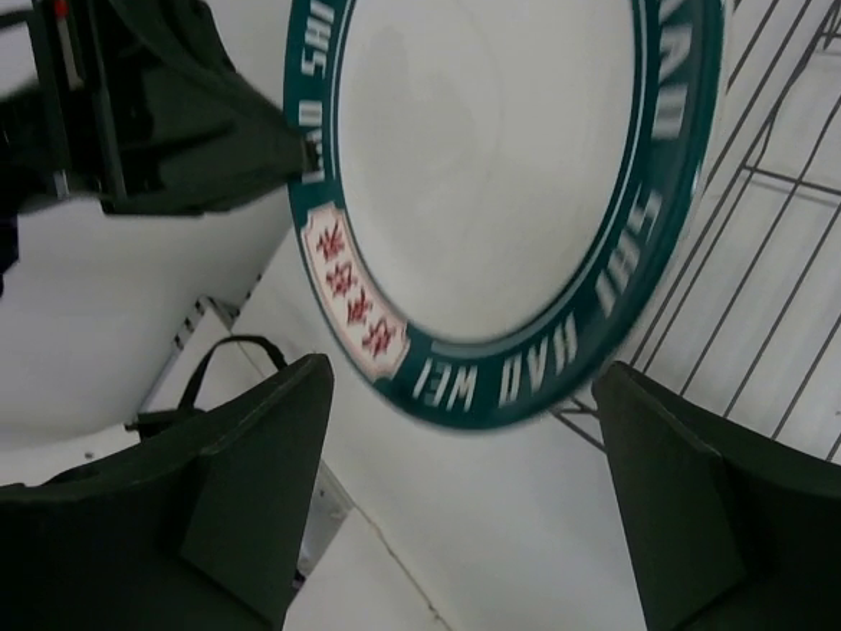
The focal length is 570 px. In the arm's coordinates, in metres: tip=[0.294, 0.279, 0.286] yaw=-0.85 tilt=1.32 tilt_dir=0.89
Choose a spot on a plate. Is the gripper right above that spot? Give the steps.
Plate: pixel (489, 143)
Spot straight below the gripper: (468, 378)
Gap right in the image: about 0.016 m
Gap up in the image: about 0.063 m
Image right, in the arm's axes = (cos(yaw), sin(yaw)) = (cos(-0.85), sin(-0.85)) = (0.660, -0.751)
Image up, in the arm's axes = (-sin(yaw), cos(yaw)) = (0.751, 0.660)
Move = gap right * image right + gap up * image up = 0.016 * (0.660, -0.751) + 0.063 * (0.751, 0.660) = (0.058, 0.030) m
Goal = tip + move = (0.294, 0.279) + (0.058, 0.030) = (0.352, 0.309) m
Distance to move = sqrt(0.058^2 + 0.030^2) = 0.065 m
Lined up (within 0.02 m)? 0.065 >= 0.02, so no
